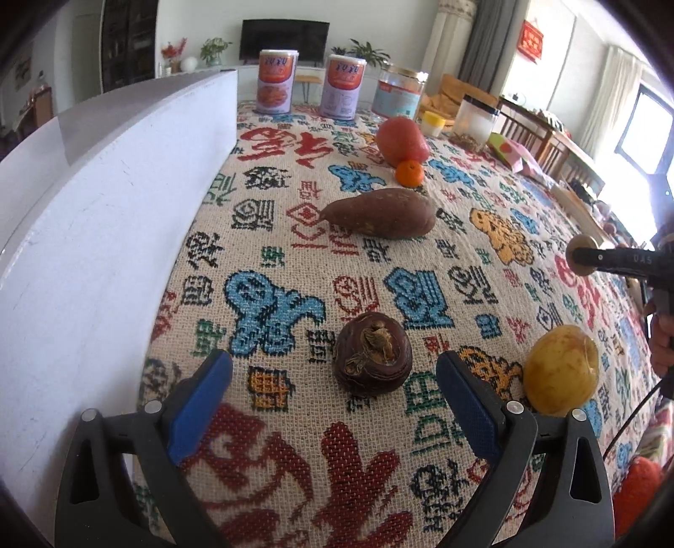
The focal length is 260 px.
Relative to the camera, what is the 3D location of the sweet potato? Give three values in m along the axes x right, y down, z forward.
0.044, -0.047, 0.181

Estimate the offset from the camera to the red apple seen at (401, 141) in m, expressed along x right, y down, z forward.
0.075, -0.153, 0.254

